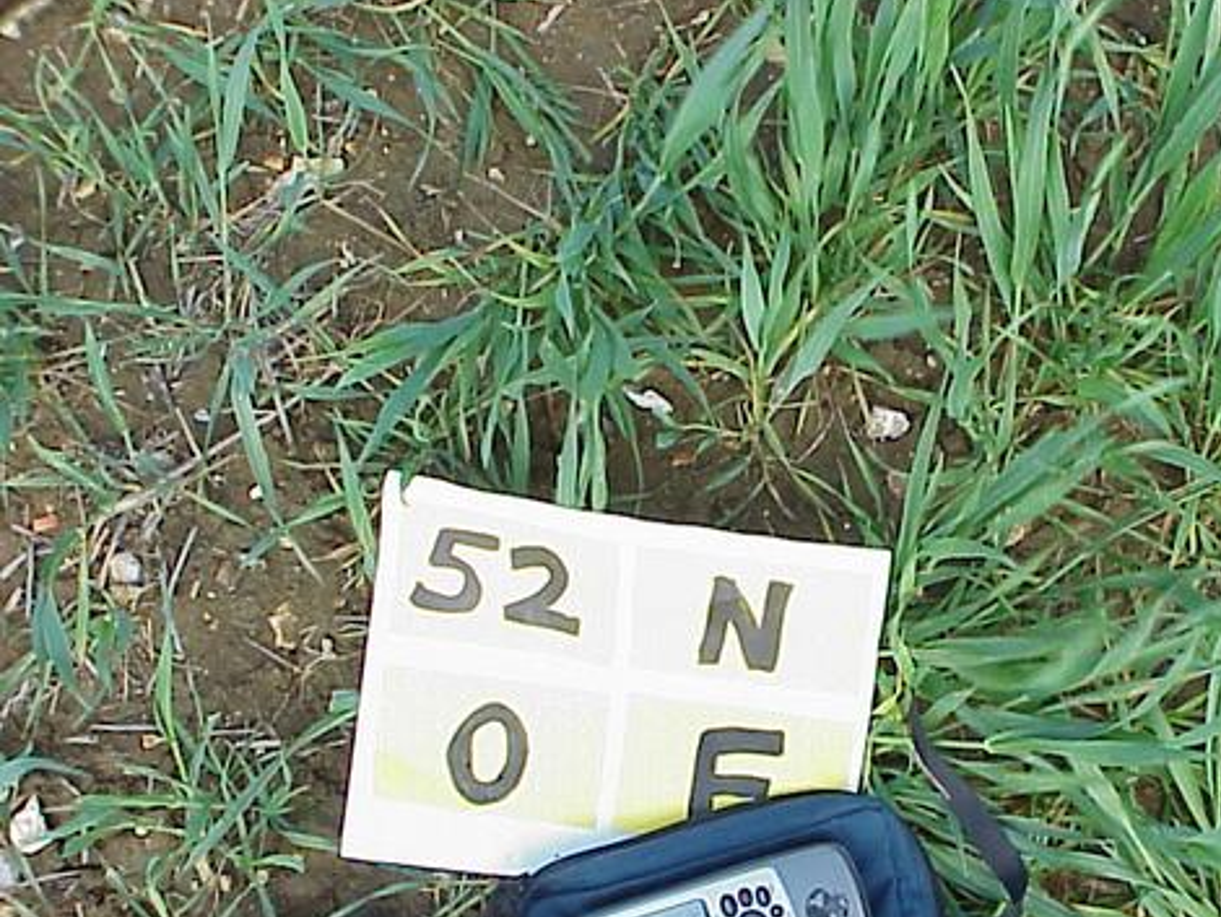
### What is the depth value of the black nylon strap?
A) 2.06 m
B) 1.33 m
B

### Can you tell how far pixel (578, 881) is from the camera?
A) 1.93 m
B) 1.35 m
B

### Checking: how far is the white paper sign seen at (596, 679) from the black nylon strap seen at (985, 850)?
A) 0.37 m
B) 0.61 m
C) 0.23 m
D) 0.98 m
C

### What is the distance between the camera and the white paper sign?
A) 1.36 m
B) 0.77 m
A

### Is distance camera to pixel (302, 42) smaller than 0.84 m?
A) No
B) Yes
A

